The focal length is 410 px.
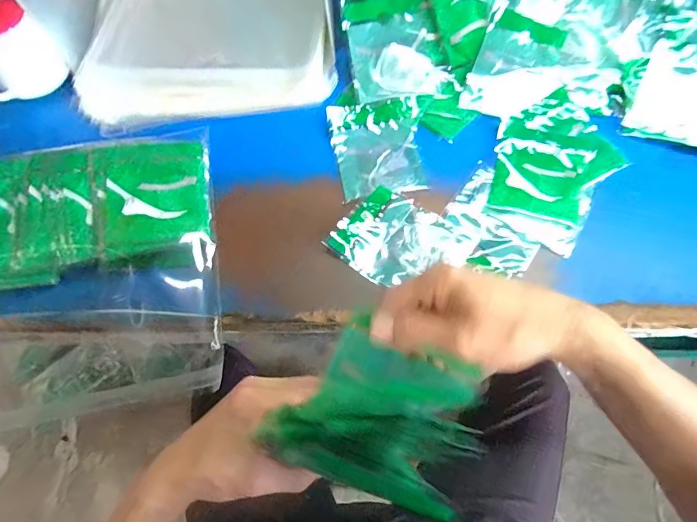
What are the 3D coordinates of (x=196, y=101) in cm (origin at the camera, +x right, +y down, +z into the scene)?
(-21.4, -22.7, 59.7)

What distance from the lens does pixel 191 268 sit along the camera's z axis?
45.9cm

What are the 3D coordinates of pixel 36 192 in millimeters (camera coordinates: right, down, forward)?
(-343, -76, 472)

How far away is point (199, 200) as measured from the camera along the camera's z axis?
487 millimetres

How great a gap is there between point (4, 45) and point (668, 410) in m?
0.748

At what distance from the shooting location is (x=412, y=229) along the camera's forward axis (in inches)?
18.56

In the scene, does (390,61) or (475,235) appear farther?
(390,61)

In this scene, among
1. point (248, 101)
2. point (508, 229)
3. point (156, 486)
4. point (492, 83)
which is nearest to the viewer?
point (156, 486)

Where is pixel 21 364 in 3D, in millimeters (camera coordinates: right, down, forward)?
(-862, 275, 1135)

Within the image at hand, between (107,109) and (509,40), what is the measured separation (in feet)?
1.766

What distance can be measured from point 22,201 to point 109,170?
0.316ft

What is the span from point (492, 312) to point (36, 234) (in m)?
0.471

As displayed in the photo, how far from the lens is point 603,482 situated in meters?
0.960

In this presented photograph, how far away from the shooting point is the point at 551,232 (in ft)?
1.486

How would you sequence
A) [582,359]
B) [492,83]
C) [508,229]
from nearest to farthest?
[582,359] → [508,229] → [492,83]

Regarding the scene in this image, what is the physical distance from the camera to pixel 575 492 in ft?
3.207

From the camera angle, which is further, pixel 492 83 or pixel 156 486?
pixel 492 83

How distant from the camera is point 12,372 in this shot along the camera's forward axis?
3.696 ft

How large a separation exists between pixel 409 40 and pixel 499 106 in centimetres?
14.9

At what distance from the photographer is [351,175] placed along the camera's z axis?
0.506 meters

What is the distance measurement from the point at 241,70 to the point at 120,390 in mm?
977

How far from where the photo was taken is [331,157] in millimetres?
521

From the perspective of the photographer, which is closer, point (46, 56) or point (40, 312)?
point (40, 312)
